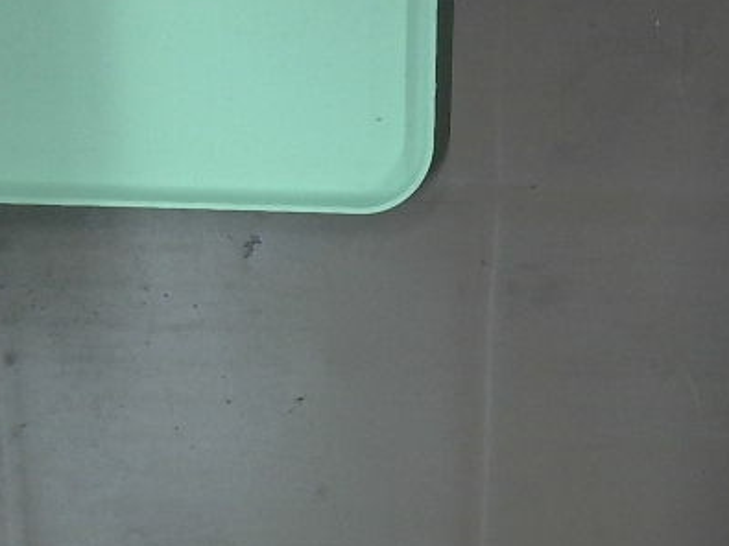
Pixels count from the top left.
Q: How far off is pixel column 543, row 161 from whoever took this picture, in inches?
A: 16.2 inches
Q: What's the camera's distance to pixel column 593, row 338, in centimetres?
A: 42.2 centimetres
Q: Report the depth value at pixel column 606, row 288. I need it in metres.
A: 0.418 metres
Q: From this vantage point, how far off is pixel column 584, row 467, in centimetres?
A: 43.1 centimetres
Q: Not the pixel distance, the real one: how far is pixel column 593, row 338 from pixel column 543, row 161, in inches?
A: 3.6 inches
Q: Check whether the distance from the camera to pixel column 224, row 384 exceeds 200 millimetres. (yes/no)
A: Yes
